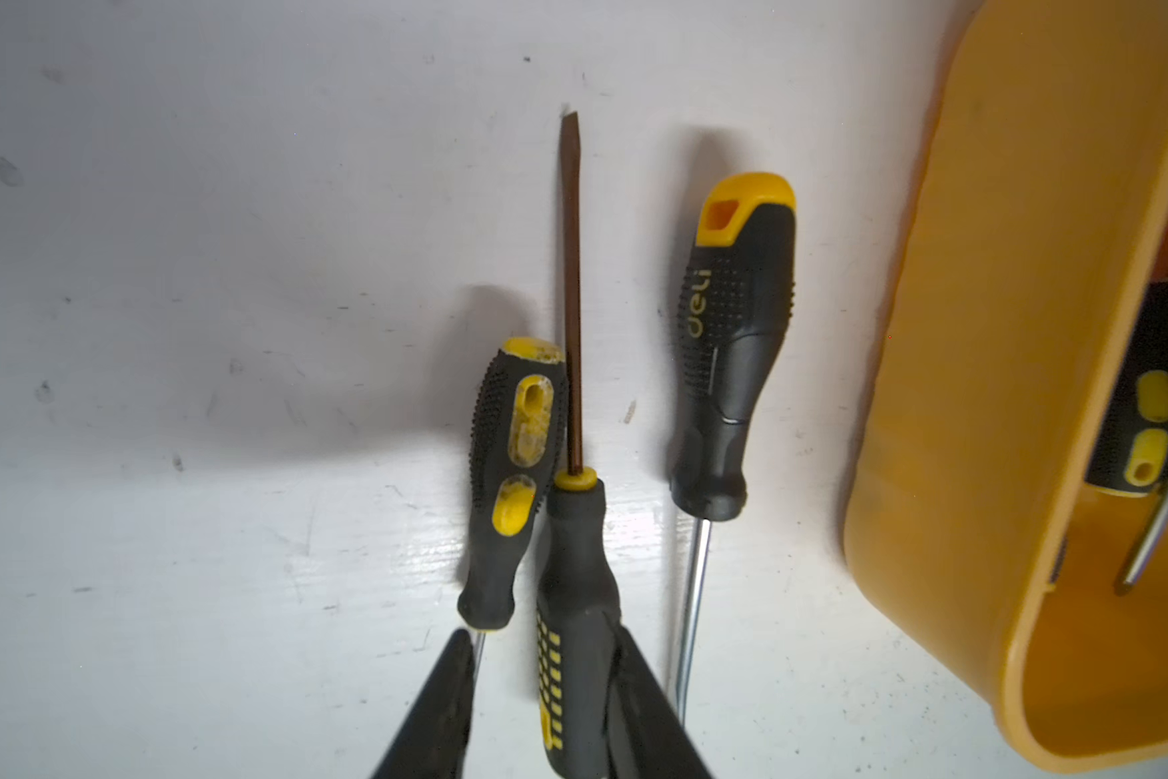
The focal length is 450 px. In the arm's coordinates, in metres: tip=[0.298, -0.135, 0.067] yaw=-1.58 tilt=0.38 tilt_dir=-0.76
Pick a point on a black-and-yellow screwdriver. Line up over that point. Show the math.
Black-and-yellow screwdriver: at (574, 568)
Spot straight below the gripper: (505, 555)
Offset right in the picture ~ 0.020 m
Offset up in the picture ~ -0.006 m
Picture right, in the arm's axes = (cos(yaw), sin(yaw)) = (cos(-1.58), sin(-1.58)) = (-0.009, -1.000)
Picture up, in the arm's axes = (-sin(yaw), cos(yaw)) = (1.000, -0.009)
Move = offset right * picture right + offset up * picture up = 0.020 * (-0.009, -1.000) + (-0.006) * (1.000, -0.009) = (-0.006, -0.020) m
Target = tip + move = (0.298, -0.135) + (-0.006, -0.020) = (0.292, -0.155) m
Length of the move = sqrt((-0.006)**2 + (-0.020)**2) = 0.021 m
Lined up before the move (within 0.02 m)? 0.021 >= 0.02, so no
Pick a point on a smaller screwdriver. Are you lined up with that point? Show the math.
Smaller screwdriver: at (508, 471)
Spot straight below the gripper: (505, 555)
Offset right in the picture ~ 0.000 m
Offset up in the picture ~ 0.026 m
Picture right, in the arm's axes = (cos(yaw), sin(yaw)) = (cos(-1.58), sin(-1.58)) = (-0.009, -1.000)
Picture up, in the arm's axes = (-sin(yaw), cos(yaw)) = (1.000, -0.009)
Move = offset right * picture right + offset up * picture up = 0.000 * (-0.009, -1.000) + 0.026 * (1.000, -0.009) = (0.026, 0.000) m
Target = tip + move = (0.298, -0.135) + (0.026, 0.000) = (0.324, -0.135) m
Length of the move = sqrt(0.026**2 + 0.000**2) = 0.026 m
Lined up (within 0.02 m)? 0.026 >= 0.02, so no
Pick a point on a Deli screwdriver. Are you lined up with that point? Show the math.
Deli screwdriver: at (731, 348)
Spot straight below the gripper: (505, 555)
Offset right in the picture ~ 0.061 m
Offset up in the picture ~ 0.056 m
Picture right, in the arm's axes = (cos(yaw), sin(yaw)) = (cos(-1.58), sin(-1.58)) = (-0.009, -1.000)
Picture up, in the arm's axes = (-sin(yaw), cos(yaw)) = (1.000, -0.009)
Move = offset right * picture right + offset up * picture up = 0.061 * (-0.009, -1.000) + 0.056 * (1.000, -0.009) = (0.055, -0.062) m
Target = tip + move = (0.298, -0.135) + (0.055, -0.062) = (0.353, -0.197) m
Length of the move = sqrt(0.055**2 + (-0.062)**2) = 0.083 m
Lined up (within 0.02 m)? 0.083 >= 0.02, so no
